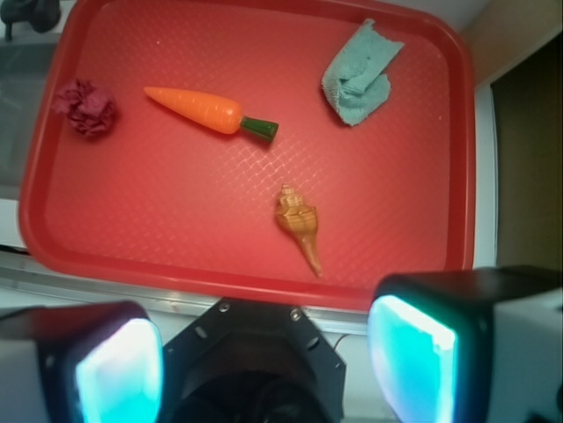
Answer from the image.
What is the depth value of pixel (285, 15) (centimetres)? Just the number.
28.0
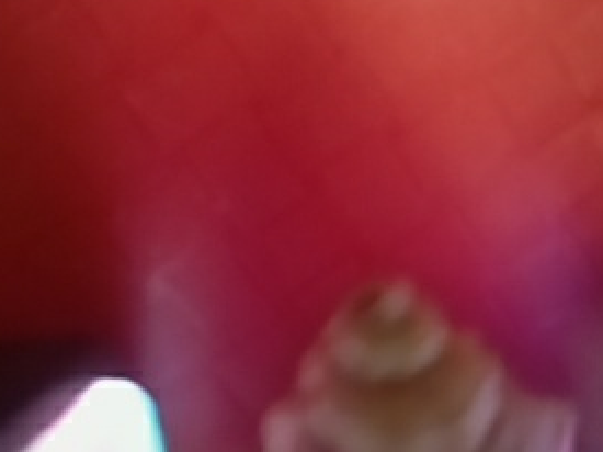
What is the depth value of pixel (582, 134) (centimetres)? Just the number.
6.9
